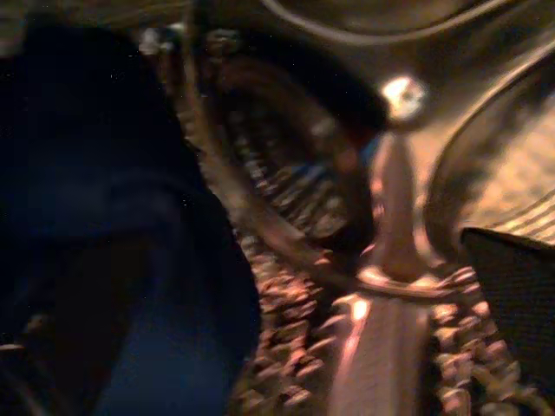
Query: How far from the camera would you say the surface at x=532, y=326 is? Answer in centimetres. Tell me briefly.
Result: The surface at x=532, y=326 sits 7.3 centimetres from the camera.
Query: 14 centimetres: is the surface at x=530, y=291 farther than that from the camera? Write 1 for yes and 0 for no.
Result: 0
Query: Tell me how far into the scene the surface at x=531, y=258 sits, measured from the camera. Answer in centimetres. Use a full sentence.
Result: From the lens, the surface at x=531, y=258 is about 7.2 centimetres away.
Query: Tell me the distance between the camera and the surface at x=534, y=346. Answer in centimetres. Tell me briefly.
Result: The surface at x=534, y=346 is at a depth of 7.3 centimetres.
Query: What's the camera depth reading for the surface at x=525, y=319? Answer in centimetres. Tell me briefly.
Result: The depth at the surface at x=525, y=319 is 7.5 centimetres.
Query: How far apart are the surface at x=525, y=319 and the surface at x=534, y=346 in real space, point to point? Answer in centimetres. Use a full sentence.
Result: In the real scene, the surface at x=525, y=319 and the surface at x=534, y=346 are separated by 0.6 centimetres, point to point.
